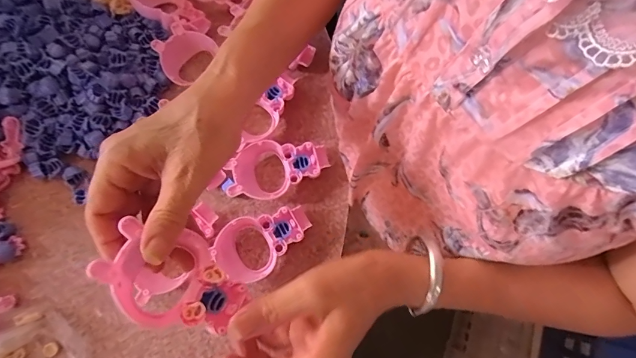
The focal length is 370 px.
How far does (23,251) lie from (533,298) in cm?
47.8

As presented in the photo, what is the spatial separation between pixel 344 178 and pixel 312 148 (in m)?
0.047

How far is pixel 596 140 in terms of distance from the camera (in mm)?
174

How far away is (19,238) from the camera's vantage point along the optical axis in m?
0.374

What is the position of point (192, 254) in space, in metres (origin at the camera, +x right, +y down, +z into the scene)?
(-0.086, 0.052, 0.252)

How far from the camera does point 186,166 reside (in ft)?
0.719

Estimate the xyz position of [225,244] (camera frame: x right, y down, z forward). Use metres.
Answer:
(-0.088, 0.062, 0.351)

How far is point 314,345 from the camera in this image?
0.227m

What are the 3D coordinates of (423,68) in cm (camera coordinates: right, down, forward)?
(6.4, -6.8, 22.5)

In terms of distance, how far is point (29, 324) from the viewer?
0.353 m

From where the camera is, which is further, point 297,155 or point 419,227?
point 297,155

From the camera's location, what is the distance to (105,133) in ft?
1.255

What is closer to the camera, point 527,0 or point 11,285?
point 527,0

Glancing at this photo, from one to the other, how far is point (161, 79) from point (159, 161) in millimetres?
218

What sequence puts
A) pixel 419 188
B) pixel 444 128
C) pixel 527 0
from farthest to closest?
1. pixel 419 188
2. pixel 444 128
3. pixel 527 0

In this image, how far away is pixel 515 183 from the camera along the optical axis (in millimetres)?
218

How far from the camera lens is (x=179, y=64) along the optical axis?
0.409 m

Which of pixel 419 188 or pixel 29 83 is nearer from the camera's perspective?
pixel 419 188

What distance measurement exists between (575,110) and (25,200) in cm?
48.5

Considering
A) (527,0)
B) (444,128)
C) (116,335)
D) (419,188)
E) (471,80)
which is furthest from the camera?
(116,335)

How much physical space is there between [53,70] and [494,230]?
0.437 meters

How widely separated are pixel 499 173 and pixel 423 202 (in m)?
0.097

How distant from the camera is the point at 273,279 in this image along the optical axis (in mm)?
361
